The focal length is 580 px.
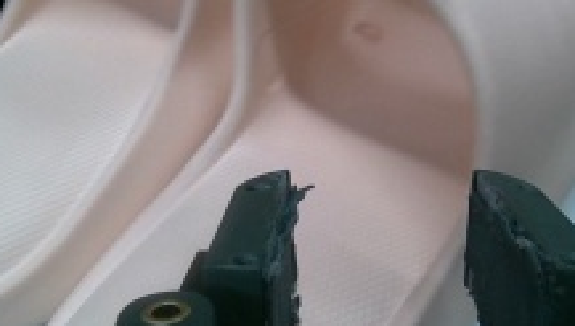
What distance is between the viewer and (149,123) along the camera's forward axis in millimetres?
187

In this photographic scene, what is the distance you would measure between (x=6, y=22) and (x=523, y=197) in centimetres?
22.3

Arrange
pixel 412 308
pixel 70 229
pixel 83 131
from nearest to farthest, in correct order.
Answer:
pixel 412 308 < pixel 70 229 < pixel 83 131

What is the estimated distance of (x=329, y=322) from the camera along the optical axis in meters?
0.143

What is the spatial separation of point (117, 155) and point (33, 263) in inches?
1.57

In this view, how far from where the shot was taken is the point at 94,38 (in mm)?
230

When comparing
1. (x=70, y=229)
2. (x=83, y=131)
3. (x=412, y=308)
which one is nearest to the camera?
(x=412, y=308)

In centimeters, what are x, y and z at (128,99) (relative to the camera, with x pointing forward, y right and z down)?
(20.8, -5.5, -2.2)

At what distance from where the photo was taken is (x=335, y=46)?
0.205 metres

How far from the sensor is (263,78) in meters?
0.201

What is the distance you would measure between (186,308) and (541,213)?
0.053 metres

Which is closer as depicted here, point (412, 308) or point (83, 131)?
point (412, 308)

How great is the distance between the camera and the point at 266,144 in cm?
19.6

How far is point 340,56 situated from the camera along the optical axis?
205 mm

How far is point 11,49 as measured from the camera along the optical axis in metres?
0.236

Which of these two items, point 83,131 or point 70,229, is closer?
point 70,229

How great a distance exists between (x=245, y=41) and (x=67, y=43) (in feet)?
0.266

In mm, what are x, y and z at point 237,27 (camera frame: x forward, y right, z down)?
(192, -16, -44)

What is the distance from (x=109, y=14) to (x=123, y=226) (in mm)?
94

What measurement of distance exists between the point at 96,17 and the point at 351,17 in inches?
4.04

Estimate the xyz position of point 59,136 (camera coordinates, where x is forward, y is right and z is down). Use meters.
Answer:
(0.202, -0.076, -0.009)

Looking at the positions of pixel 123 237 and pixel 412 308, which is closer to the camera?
pixel 412 308

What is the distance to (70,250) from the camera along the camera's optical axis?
0.579 feet
